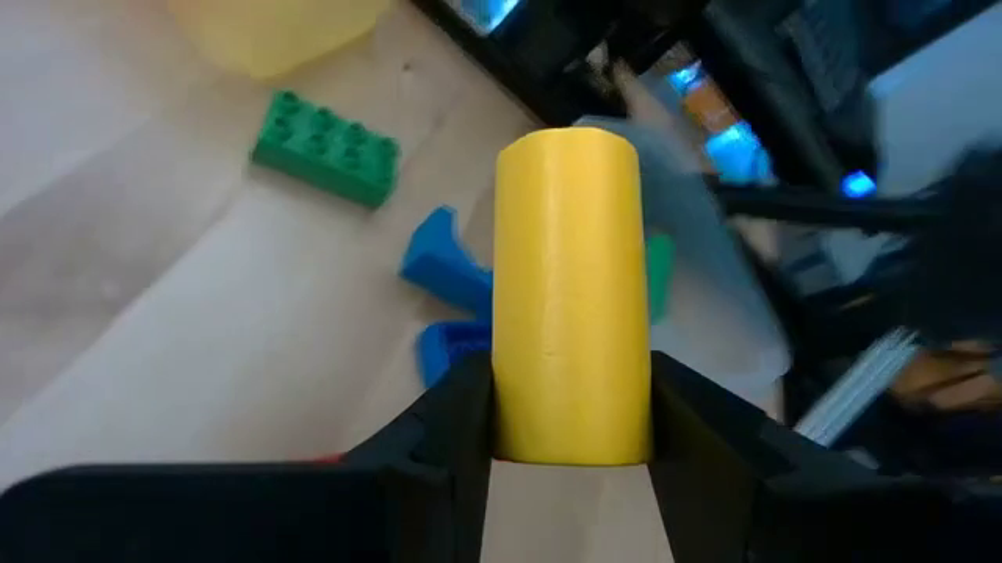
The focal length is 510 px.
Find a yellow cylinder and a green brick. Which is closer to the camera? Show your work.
Yellow cylinder: at (567, 297), depth ≈ 8.5 cm
Green brick: at (326, 149), depth ≈ 23.4 cm
Depths: 8.5 < 23.4
Closer: yellow cylinder
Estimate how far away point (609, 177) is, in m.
0.092
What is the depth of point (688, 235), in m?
0.372
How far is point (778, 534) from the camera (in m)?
0.055
